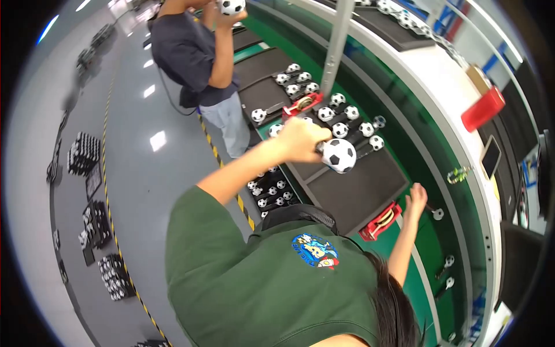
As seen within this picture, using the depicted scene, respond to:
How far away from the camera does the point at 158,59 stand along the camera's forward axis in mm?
416

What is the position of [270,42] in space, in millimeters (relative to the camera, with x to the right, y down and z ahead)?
(-69, -989, 1059)

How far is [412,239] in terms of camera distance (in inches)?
15.25

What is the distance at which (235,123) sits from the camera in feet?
3.04

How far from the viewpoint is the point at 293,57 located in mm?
1072

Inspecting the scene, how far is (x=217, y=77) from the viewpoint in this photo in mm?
496

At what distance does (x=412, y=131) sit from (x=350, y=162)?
3.119 feet

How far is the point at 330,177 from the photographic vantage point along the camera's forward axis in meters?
0.65

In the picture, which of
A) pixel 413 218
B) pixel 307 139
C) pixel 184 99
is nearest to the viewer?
pixel 307 139

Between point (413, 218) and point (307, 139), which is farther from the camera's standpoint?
point (413, 218)

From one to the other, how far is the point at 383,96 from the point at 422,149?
431 millimetres

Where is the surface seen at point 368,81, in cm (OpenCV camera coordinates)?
(61.0, -64.0, 99.2)

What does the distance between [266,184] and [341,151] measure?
1182mm

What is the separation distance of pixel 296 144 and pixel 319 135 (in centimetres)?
4.6

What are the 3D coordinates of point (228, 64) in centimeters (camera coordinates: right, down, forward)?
(-16.2, -35.1, 47.2)

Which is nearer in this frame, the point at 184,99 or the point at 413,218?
the point at 413,218

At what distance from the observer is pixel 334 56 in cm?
55.0

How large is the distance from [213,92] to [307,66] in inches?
31.75

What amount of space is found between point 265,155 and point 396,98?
55.34 inches

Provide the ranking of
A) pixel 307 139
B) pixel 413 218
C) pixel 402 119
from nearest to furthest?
1. pixel 307 139
2. pixel 413 218
3. pixel 402 119

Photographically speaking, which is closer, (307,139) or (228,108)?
(307,139)

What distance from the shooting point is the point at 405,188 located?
664 mm

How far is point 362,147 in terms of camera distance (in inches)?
27.19
